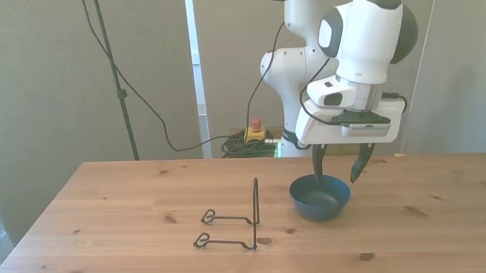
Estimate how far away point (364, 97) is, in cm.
62.0
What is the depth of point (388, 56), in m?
0.590
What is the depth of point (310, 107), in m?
0.651
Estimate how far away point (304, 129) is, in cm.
66.0
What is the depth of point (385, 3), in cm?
55.4
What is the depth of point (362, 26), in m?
0.568
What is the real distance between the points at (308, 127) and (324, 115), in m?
0.035
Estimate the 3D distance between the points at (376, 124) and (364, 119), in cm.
2.7
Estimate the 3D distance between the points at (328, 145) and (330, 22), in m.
0.216
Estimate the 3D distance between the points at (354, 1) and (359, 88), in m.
0.134
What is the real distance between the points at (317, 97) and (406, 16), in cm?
22.4
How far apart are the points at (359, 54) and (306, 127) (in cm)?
14.6
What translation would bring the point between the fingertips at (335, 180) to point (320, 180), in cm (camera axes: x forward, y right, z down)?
-2.1, -3.5, 0.0
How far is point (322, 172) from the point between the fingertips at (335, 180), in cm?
4.8
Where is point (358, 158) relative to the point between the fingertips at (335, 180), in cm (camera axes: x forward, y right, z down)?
-3.0, 3.8, -4.3
